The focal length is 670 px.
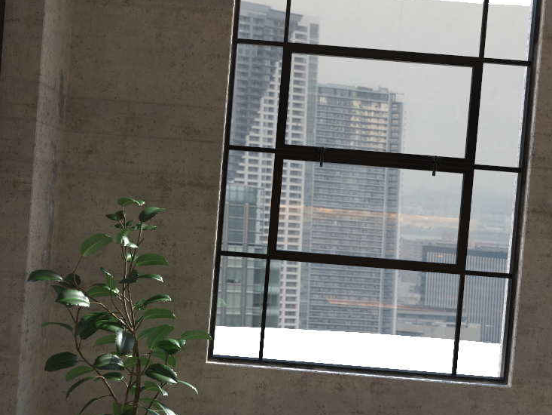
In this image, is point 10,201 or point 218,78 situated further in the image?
point 218,78

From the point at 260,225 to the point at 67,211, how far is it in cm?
113

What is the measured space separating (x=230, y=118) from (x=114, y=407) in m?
1.73

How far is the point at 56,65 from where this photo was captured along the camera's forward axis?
3669 millimetres

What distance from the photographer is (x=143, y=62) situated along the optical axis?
12.7 ft

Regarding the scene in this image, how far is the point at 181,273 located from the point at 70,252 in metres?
0.66

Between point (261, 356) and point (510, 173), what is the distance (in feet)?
5.97

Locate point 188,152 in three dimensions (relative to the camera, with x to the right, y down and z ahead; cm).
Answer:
(-51, -32, 388)

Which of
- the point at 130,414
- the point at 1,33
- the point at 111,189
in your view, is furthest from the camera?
the point at 111,189

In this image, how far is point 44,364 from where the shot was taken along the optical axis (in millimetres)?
3809

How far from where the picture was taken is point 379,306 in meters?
3.96

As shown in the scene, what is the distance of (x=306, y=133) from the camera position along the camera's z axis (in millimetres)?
3956

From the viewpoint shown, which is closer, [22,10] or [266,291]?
[22,10]

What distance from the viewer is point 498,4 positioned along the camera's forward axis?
397cm

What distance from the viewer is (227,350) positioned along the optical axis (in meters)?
3.95

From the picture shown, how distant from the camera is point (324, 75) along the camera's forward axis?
13.0 ft

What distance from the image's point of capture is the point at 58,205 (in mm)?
3860

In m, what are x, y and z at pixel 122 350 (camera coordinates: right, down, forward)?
(-0.73, 0.68, 3.15)

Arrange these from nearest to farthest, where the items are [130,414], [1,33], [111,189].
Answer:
[130,414] < [1,33] < [111,189]

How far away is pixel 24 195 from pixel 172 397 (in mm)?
1432

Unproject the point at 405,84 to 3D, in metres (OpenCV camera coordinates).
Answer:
(0.76, -0.72, 3.96)

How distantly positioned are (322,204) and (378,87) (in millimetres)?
760
